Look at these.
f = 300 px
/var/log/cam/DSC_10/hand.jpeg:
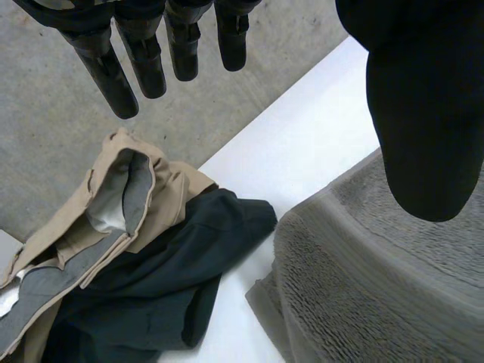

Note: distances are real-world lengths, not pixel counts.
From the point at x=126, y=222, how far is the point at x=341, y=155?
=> about 9.5 inches
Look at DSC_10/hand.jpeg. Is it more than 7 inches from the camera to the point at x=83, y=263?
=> yep
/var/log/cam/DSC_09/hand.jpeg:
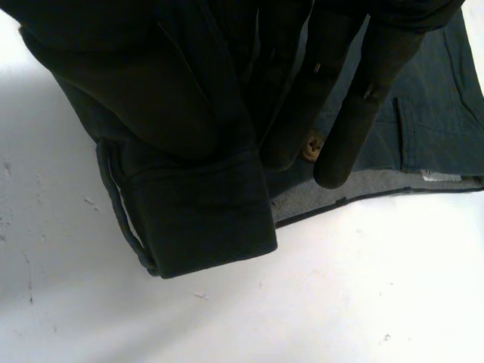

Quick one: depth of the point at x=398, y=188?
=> about 9.1 inches
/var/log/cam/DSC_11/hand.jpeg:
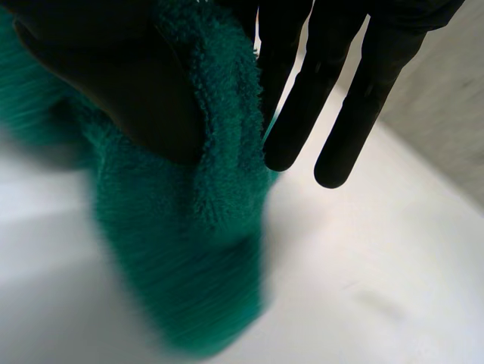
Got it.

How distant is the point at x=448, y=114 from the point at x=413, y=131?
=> about 2.7 inches
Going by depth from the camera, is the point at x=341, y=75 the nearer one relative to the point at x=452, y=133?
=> nope
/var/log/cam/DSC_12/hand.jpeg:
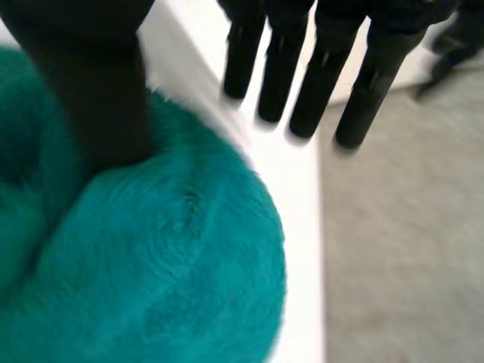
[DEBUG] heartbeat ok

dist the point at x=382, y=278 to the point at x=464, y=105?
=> about 18.7 inches
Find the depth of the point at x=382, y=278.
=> about 24.9 inches
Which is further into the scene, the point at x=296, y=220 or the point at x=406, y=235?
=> the point at x=406, y=235
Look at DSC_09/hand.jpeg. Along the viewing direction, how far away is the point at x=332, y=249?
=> about 7.3 inches
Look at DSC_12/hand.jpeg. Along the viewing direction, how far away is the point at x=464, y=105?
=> about 28.6 inches
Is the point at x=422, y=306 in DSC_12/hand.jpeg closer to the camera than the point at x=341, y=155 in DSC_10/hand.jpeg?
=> nope
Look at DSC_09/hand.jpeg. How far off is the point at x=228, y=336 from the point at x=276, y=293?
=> about 1.3 inches
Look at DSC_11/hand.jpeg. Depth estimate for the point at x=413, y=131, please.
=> about 24.2 inches
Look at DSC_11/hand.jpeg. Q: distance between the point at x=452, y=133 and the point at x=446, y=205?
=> about 8.0 inches
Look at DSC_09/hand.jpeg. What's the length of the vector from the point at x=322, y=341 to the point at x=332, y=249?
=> about 2.1 inches
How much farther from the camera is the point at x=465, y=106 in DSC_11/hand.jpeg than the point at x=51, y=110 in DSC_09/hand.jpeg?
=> 16.9 inches
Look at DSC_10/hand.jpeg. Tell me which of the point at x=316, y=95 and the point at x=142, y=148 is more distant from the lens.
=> the point at x=316, y=95
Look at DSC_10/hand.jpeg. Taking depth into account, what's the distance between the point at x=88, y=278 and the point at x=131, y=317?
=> about 2.3 inches
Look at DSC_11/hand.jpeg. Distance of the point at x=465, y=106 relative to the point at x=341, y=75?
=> about 10.0 inches
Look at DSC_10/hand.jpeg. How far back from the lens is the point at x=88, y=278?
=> about 9.5 inches
